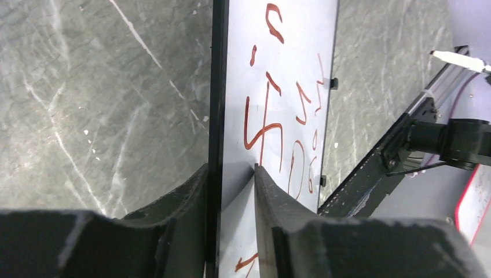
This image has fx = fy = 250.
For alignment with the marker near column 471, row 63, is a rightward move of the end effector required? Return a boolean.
true
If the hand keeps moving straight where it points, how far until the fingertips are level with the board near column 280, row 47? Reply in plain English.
Estimated 0.067 m.
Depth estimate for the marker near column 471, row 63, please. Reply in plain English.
Estimated at 0.198 m.
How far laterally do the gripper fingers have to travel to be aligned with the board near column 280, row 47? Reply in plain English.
0.028 m right, roughly.
